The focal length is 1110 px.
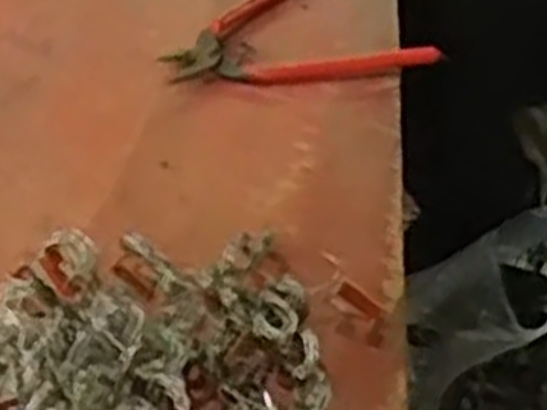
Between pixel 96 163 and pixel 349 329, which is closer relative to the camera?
pixel 349 329

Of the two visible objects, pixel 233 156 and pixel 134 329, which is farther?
pixel 233 156

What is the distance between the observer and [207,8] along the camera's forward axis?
657mm

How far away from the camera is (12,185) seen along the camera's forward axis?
54.3cm

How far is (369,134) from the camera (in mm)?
568

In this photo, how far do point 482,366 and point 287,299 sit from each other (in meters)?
0.48

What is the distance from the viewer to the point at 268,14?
0.64 metres

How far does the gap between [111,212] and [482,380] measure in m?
0.47

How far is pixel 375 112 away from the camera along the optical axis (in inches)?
22.82

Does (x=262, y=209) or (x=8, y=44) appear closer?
(x=262, y=209)

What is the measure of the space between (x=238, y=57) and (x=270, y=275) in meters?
0.17

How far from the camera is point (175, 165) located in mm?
551

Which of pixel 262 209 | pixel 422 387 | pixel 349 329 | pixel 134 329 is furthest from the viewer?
pixel 422 387

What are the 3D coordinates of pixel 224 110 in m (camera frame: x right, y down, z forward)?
(-0.025, -0.049, 0.575)

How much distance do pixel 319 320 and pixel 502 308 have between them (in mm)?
455

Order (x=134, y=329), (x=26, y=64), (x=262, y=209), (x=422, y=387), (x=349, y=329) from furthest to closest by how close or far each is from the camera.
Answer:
(x=422, y=387), (x=26, y=64), (x=262, y=209), (x=349, y=329), (x=134, y=329)

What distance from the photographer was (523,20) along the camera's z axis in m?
0.97

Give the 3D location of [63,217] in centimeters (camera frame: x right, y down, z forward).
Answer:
(-10.1, 0.6, 52.9)

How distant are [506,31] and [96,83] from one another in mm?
510

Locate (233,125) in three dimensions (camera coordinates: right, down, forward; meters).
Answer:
(-0.020, -0.040, 0.564)

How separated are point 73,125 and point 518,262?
0.50 meters

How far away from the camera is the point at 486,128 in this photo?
3.688ft

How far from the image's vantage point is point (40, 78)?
1.973 ft
